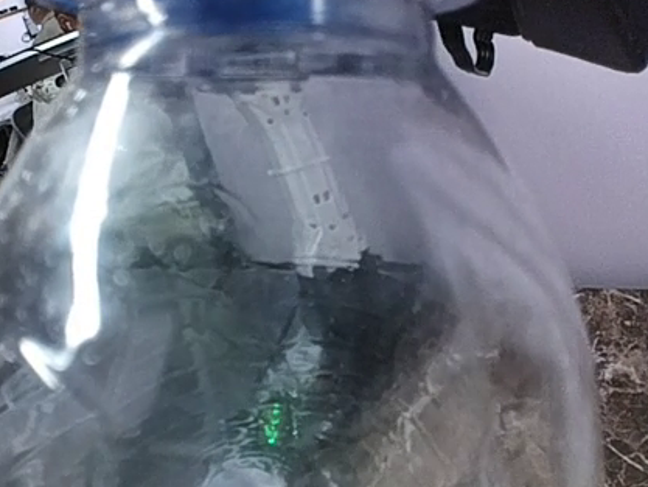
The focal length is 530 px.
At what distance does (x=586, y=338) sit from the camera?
1.756ft

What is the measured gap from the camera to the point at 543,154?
0.587 metres

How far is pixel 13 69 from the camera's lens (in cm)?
68.4

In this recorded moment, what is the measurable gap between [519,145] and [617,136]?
0.119m

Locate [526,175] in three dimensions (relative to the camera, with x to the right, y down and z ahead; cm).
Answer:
(24.2, -8.2, 60.5)

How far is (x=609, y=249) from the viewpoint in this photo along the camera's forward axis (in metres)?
0.613

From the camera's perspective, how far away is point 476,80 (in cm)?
56.9

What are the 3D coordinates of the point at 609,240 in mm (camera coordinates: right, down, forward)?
(360, -8, 608)

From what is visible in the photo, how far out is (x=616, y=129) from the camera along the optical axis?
0.543m

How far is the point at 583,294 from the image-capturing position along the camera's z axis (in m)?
0.597

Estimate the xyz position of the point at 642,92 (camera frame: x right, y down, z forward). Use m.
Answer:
(0.359, -0.169, 0.513)

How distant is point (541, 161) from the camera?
0.591m

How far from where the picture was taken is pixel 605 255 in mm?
618
